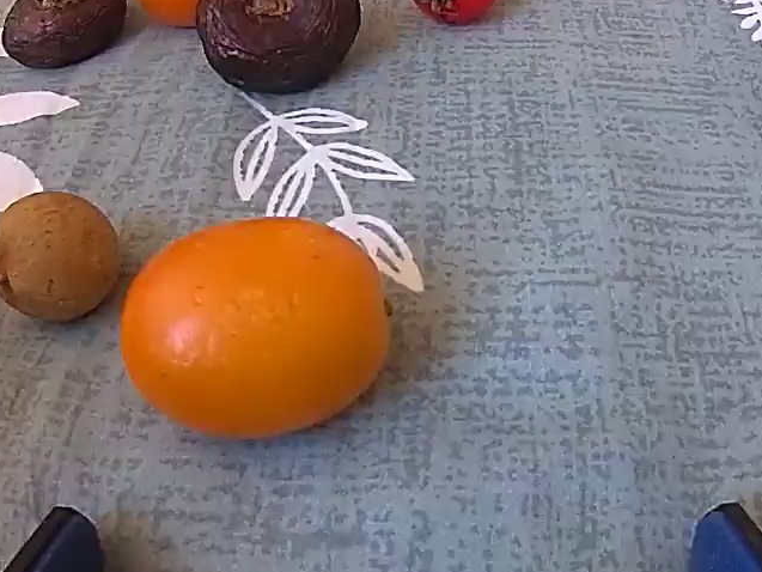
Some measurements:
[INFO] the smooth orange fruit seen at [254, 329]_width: 1.7 inches.
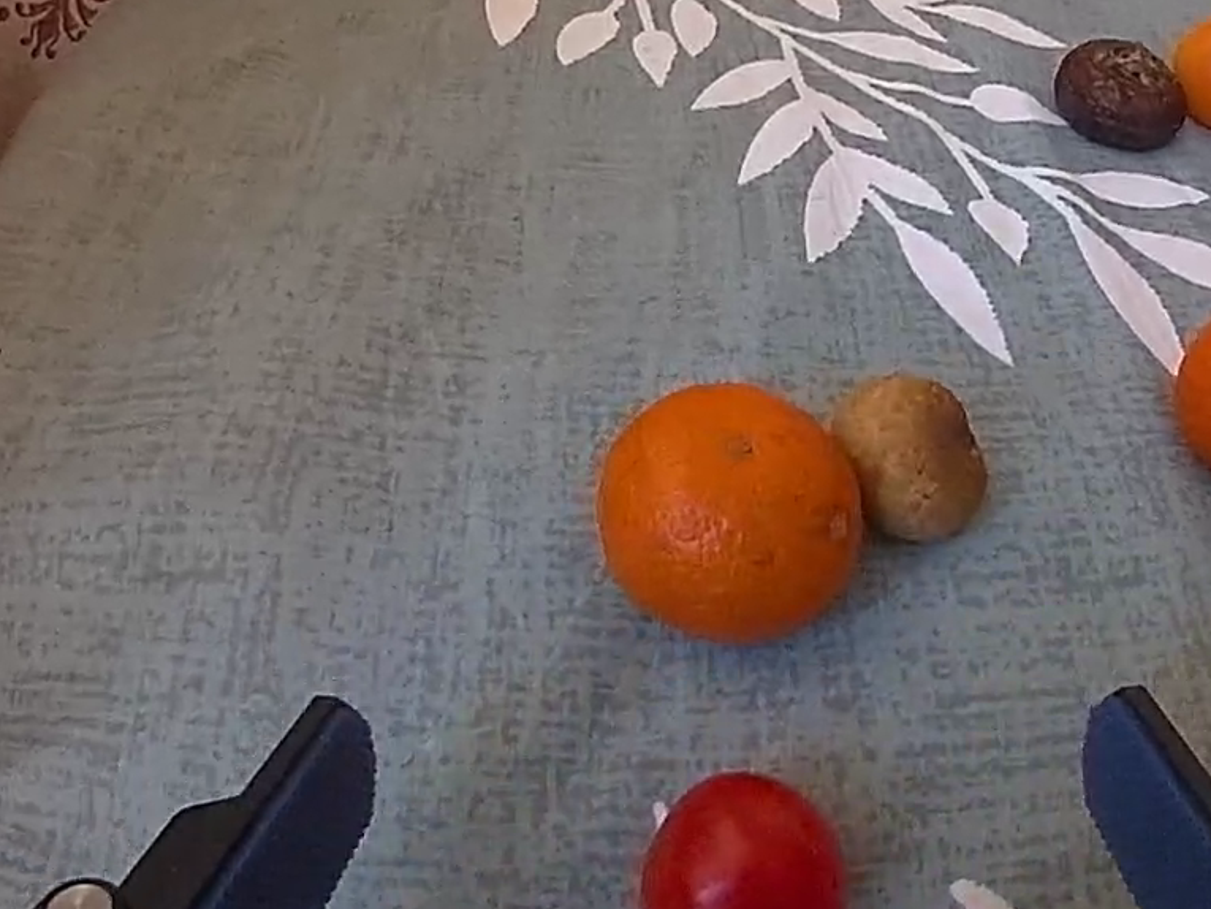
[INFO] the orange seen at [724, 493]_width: 1.5 inches.
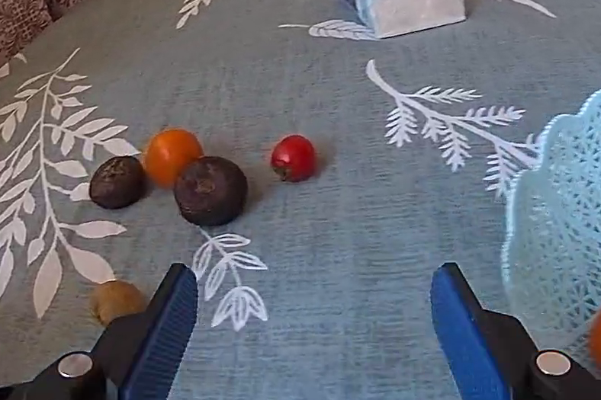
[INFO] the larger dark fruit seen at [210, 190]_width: 1.7 inches.
